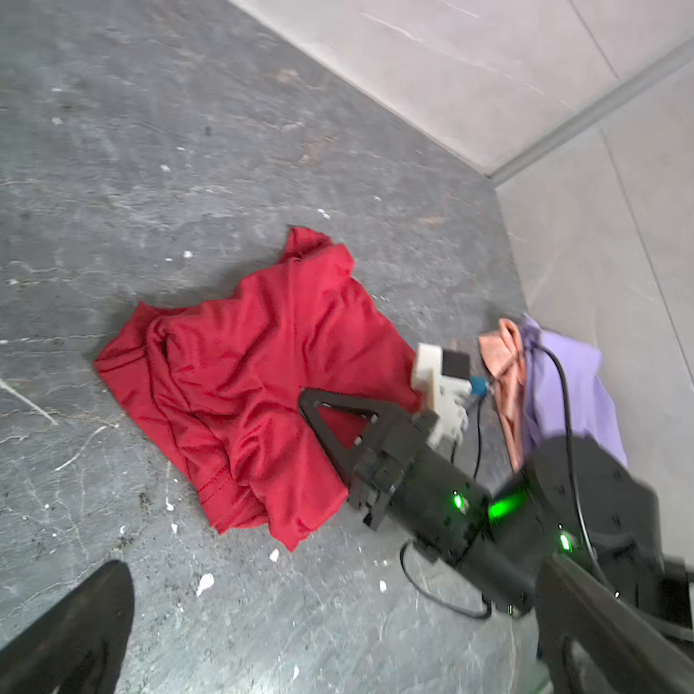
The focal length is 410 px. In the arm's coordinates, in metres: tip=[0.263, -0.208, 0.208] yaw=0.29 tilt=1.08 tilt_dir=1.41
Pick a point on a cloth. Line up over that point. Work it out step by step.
Cloth: at (208, 371)
Spot straight below the gripper: (108, 579)
Offset right in the image ≈ 0.033 m
Offset up in the image ≈ 0.122 m
Image right, in the arm's axes = (cos(yaw), sin(yaw)) = (cos(0.29), sin(0.29)) = (0.958, 0.286)
Image up, in the arm's axes = (-sin(yaw), cos(yaw)) = (-0.286, 0.958)
Move = offset right × image right + offset up × image up = 0.033 × (0.958, 0.286) + 0.122 × (-0.286, 0.958) = (-0.003, 0.126) m
Target = tip + move = (0.263, -0.208) + (-0.003, 0.126) = (0.260, -0.082) m
Length of the move = √((-0.003)² + 0.126²) = 0.126 m
Lined up before the move (within 0.02 m)? 0.126 ≥ 0.02, so no
